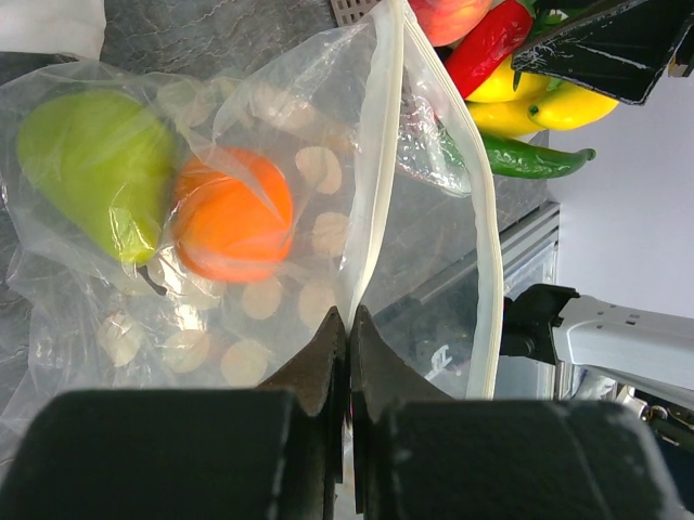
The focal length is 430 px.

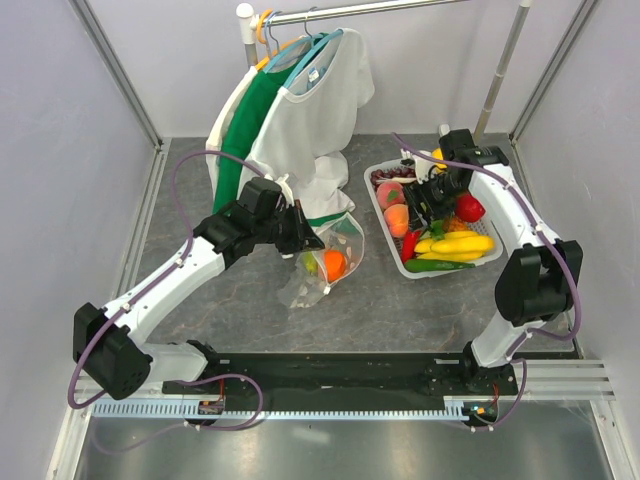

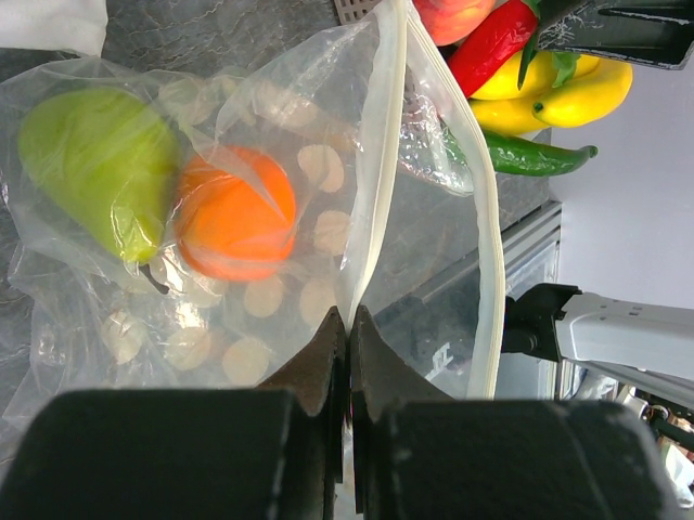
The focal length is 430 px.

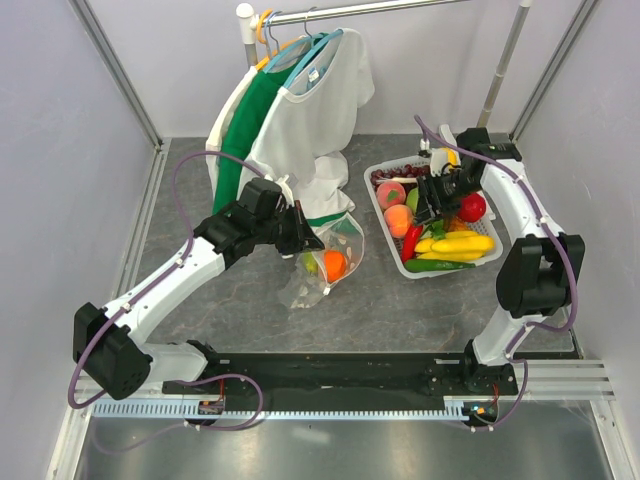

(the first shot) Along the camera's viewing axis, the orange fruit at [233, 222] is 22.4 cm out.
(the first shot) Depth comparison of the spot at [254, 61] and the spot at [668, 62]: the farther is the spot at [254, 61].
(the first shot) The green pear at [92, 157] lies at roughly 20.8 cm from the camera.
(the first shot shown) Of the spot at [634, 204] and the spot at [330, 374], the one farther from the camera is the spot at [634, 204].
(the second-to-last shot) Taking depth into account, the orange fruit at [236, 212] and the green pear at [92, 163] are 7.5 cm apart.
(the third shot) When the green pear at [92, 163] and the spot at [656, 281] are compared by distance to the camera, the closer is the green pear at [92, 163].
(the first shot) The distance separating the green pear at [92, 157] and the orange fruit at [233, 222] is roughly 7.4 cm.
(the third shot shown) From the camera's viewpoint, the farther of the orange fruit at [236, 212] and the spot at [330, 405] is the orange fruit at [236, 212].
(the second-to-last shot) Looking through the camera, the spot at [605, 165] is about 65.7 cm away.
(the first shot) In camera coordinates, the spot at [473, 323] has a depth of 60.3 cm.
